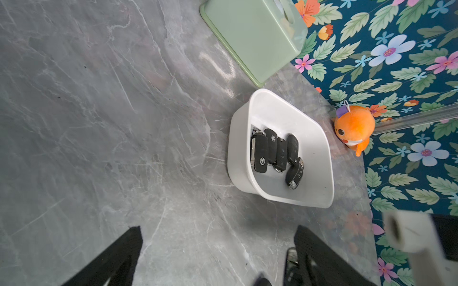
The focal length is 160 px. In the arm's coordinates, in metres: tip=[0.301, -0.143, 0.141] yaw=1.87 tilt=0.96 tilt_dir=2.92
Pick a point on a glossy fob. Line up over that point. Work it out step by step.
Glossy fob: pixel (280, 164)
Spot straight below the gripper: (160, 217)
Offset right in the image: about 0.216 m
Offset up in the image: about 0.081 m
Image right, in the arm's axes = (cos(yaw), sin(yaw)) = (cos(1.87), sin(1.87)) = (-0.295, 0.956)
Image up, in the arm's axes = (-sin(yaw), cos(yaw)) = (-0.956, -0.295)
Move = offset right * image right + offset up * image up = 0.216 * (-0.295, 0.956) + 0.081 * (-0.956, -0.295) = (-0.141, 0.183) m
New position = tip + move = (0.301, -0.143) + (-0.141, 0.183) = (0.160, 0.040) m
Distance to move = sqrt((-0.141)^2 + 0.183^2) = 0.231 m
Already lined up (within 0.02 m)? 0.231 >= 0.02, so no
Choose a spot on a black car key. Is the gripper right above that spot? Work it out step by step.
Black car key: pixel (294, 174)
Spot straight below the gripper: (160, 217)
Offset right in the image: about 0.260 m
Offset up in the image: about 0.065 m
Image right, in the arm's axes = (cos(yaw), sin(yaw)) = (cos(1.87), sin(1.87)) = (-0.295, 0.956)
Image up, in the arm's axes = (-sin(yaw), cos(yaw)) = (-0.956, -0.295)
Move = offset right * image right + offset up * image up = 0.260 * (-0.295, 0.956) + 0.065 * (-0.956, -0.295) = (-0.139, 0.229) m
New position = tip + move = (0.301, -0.143) + (-0.139, 0.229) = (0.162, 0.086) m
Distance to move = sqrt((-0.139)^2 + 0.229^2) = 0.268 m
Lined up (within 0.02 m)? 0.268 >= 0.02, so no
